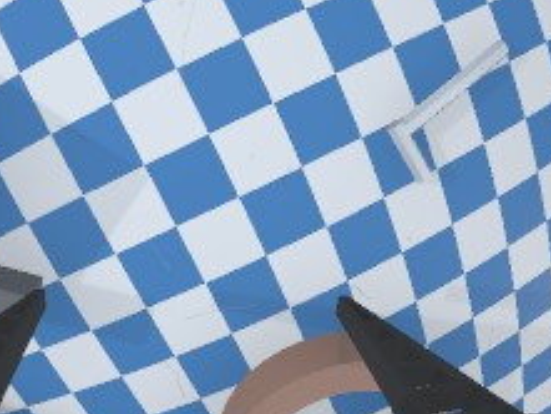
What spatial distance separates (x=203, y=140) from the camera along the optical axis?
0.554 ft

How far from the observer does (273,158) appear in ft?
0.58

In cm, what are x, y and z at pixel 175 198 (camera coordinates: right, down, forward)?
(-3.8, -0.3, 17.3)

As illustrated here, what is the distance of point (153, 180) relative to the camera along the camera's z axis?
16.9 centimetres

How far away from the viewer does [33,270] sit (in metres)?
0.17

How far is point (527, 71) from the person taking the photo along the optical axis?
18.7 cm

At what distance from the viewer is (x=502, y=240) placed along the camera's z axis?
0.679 ft

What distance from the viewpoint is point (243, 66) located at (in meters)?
0.16

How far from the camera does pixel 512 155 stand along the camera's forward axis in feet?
0.64

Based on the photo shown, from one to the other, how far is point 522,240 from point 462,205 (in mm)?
45

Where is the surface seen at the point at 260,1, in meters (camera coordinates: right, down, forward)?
(-0.003, -0.075, 0.159)

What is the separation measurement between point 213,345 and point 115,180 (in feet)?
0.27
